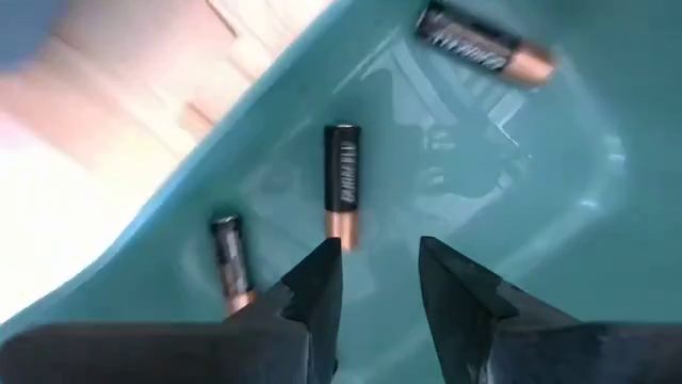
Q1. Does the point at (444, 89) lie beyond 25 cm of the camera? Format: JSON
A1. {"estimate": false}

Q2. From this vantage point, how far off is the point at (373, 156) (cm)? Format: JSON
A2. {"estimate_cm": 13.9}

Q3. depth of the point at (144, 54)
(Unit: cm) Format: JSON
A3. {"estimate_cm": 13.0}

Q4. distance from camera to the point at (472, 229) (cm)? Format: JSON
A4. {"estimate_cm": 14.8}

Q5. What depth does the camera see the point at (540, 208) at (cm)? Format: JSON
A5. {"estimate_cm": 14.4}

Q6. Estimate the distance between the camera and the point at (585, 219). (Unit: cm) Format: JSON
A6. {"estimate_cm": 14.2}

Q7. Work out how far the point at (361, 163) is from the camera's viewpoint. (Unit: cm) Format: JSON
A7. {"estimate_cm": 14.0}

